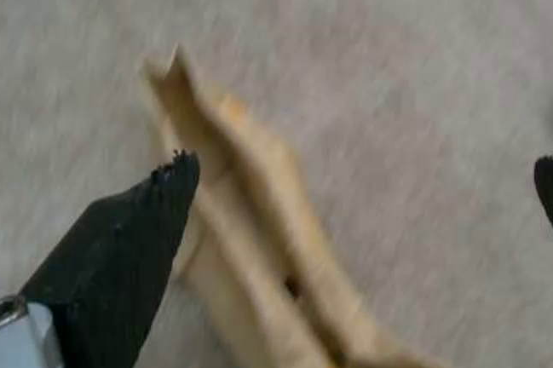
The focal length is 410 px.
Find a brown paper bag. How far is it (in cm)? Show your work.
Position in the image: (284, 245)
Edge pixels: (208, 315), (324, 231)
Apparent size = sqrt((324 - 208)^2 + (315 - 231)^2) = 143 px
True size: about 7.1 cm
Depth = focal length * true size / apparent size = 410 * 7.1 / 143 = 20.4 cm
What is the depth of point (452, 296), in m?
0.30
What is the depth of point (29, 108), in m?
0.22
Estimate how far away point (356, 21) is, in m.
0.39
